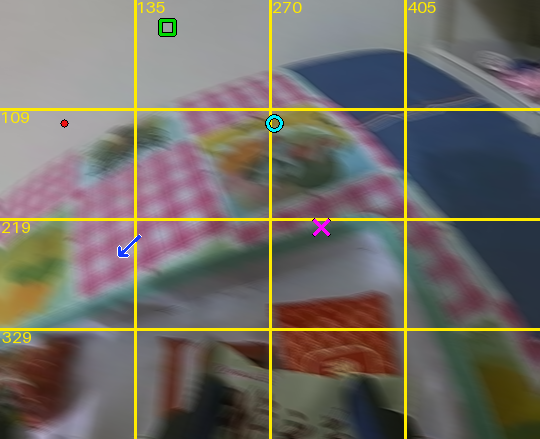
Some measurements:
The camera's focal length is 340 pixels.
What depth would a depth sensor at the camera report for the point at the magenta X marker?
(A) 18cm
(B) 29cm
(A)
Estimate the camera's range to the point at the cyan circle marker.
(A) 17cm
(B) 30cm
(B)
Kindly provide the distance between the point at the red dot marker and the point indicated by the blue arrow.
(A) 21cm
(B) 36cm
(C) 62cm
(A)
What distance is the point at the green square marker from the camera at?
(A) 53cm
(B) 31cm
(B)
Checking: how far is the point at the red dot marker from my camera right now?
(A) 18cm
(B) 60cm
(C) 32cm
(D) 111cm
(C)
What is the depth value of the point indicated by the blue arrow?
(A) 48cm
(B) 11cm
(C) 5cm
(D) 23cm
(D)
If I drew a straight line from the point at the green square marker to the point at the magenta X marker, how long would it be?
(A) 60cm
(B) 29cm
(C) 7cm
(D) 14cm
(B)
